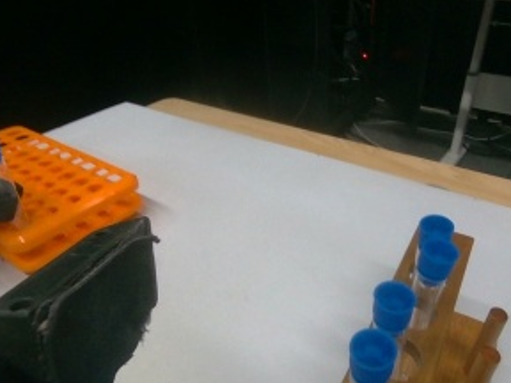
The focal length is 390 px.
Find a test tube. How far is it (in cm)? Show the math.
Location: (373, 343)
Endpoints: (350, 375), (389, 377)
Apparent size = sqrt((389 - 350)**2 + (377 - 375)**2) = 39 px
Actual size ~ 1.3 cm
Distance = focal length * actual size / apparent size = 390 * 1.3 / 39 = 13.0 cm
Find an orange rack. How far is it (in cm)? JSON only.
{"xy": [80, 197], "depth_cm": 35.5}
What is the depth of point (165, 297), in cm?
31.6
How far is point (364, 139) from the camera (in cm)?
195.7
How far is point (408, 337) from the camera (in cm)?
18.2
